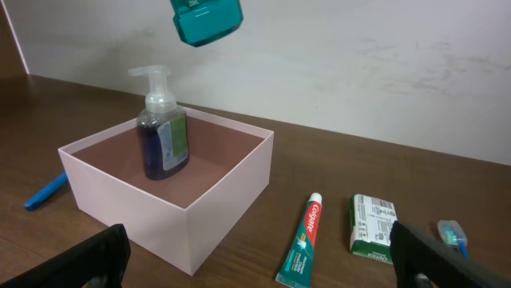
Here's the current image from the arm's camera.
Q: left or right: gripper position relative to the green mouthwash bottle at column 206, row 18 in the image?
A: right
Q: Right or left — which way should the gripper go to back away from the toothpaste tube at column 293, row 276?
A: left
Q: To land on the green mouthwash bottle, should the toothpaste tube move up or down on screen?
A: up
